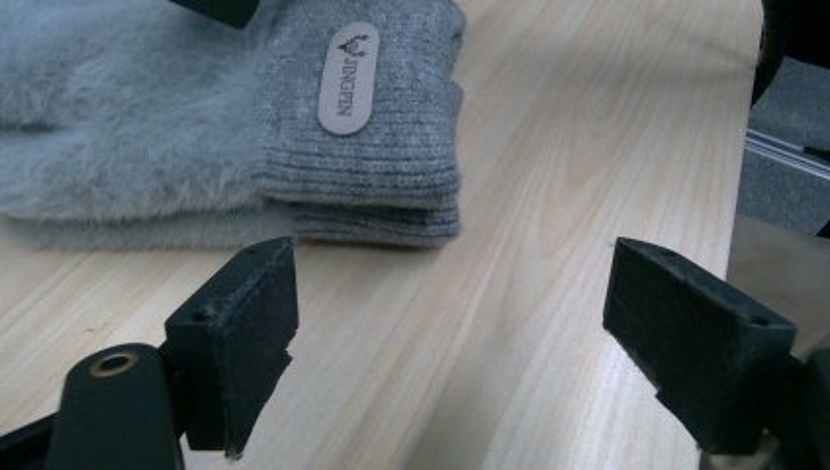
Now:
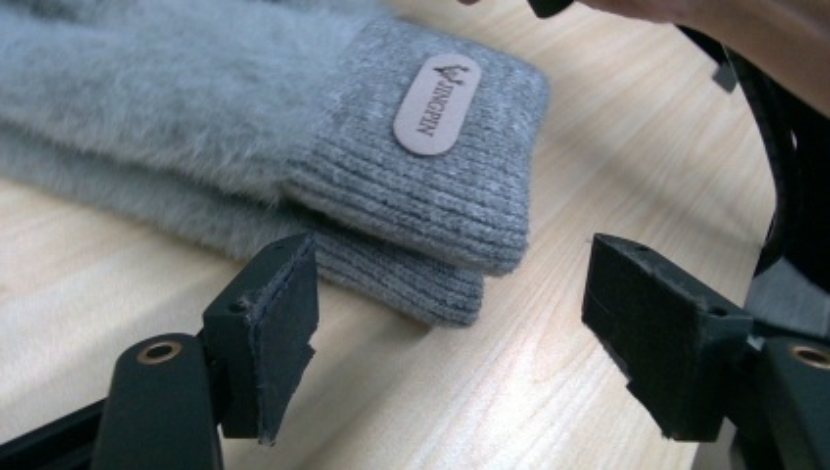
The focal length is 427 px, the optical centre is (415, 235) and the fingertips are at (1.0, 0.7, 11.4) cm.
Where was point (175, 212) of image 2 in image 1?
[195, 231]
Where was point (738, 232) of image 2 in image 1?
[724, 62]
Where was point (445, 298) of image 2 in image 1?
[424, 220]
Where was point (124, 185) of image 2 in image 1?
[154, 226]
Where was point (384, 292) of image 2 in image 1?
[375, 233]
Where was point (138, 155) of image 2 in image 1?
[153, 213]
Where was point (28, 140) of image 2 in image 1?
[83, 225]
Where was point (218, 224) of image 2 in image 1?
[228, 228]
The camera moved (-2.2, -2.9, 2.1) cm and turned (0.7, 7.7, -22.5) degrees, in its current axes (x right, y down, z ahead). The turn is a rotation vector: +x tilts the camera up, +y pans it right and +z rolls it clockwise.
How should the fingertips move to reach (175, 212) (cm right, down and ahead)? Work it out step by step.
Same point in image 1: (195, 231)
Lens distortion: small
Corrected for the turn = (195, 231) rotated by (-0.7, -7.7, 22.5) degrees = (138, 134)
Disparity in y = 134 - 212 = -78 px
Pixels from centre = 134 - 235 = -101 px
Depth = (focal length × move down - pixels from centre × move ahead) / disparity = (427 × (-2.9) - (-101) × 2.1) / (-78) = (-1238.3 - (-212.1)) / (-78) = -1026.2 / (-78) = 13.2 cm
Right of the camera = (x - centre x) × depth / focal length = (175 - 415) × 13.2 / 427 = -7.4 cm
Down from the camera = (y - centre y) × depth / focal length = (212 - 235) × 13.2 / 427 = -0.7 cm
From the fingertips = (right, down, depth) - fingertips = (-7.4, -0.7, 13.2) - (1.0, 0.7, 11.4) = (-8.4, -1.4, 1.8) cm
Between the fingers? no
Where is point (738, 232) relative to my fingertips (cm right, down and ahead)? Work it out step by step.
Same point in image 1: (724, 62)
Lens distortion: small
Corrected for the turn = (724, 62) rotated by (-0.7, -7.7, 22.5) degrees = (681, 192)
Disparity in x = 681 - 738 = -57 px
Pixels from centre = 681 - 415 = 266 px
Depth = (focal length × move right - pixels from centre × move ahead) / disparity = (427 × (-2.2) - 266 × 2.1) / (-57) = (-939.4 - 558.6) / (-57) = -1498 / (-57) = 26.3 cm
Right of the camera ≈ 20.2 cm
Down from the camera ≈ -0.2 cm
From the fingertips = (right, down, depth) - fingertips = (20.2, -0.2, 26.3) - (1.0, 0.7, 11.4) = (19.2, -0.9, 14.9) cm
Between the fingers? no
